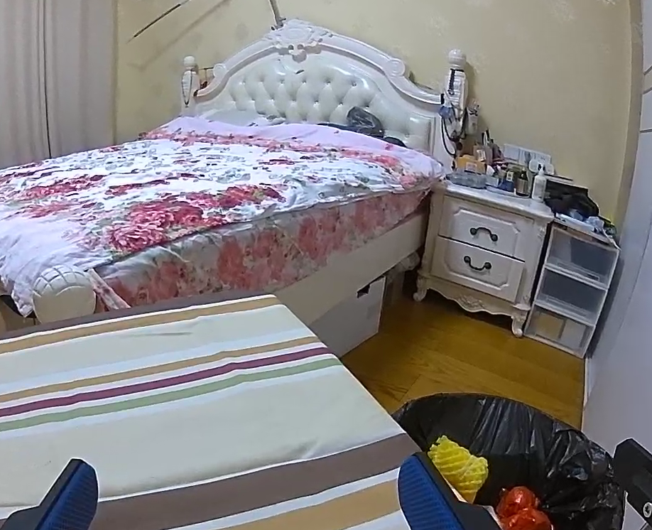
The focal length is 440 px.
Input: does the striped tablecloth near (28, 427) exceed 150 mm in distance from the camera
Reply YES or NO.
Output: YES.
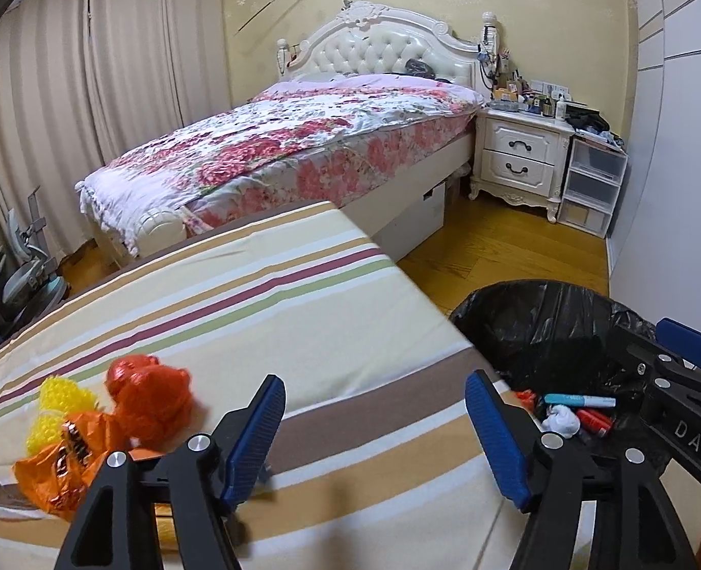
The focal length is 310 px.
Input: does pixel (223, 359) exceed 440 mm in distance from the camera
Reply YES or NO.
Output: NO.
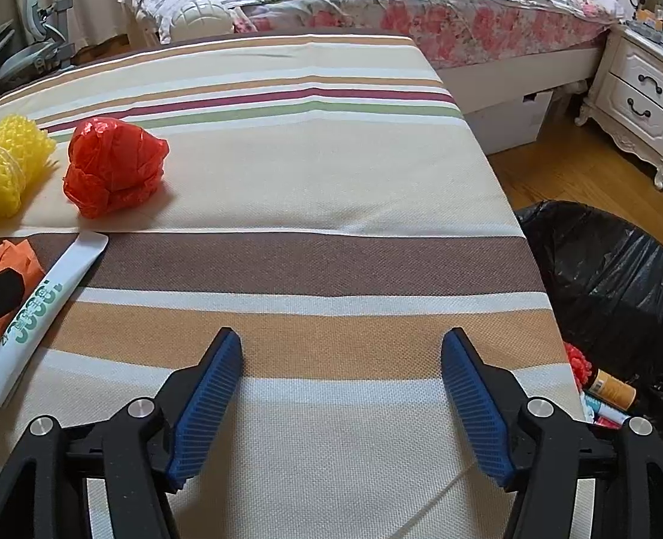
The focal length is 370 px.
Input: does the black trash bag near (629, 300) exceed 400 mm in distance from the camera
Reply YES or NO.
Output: NO.
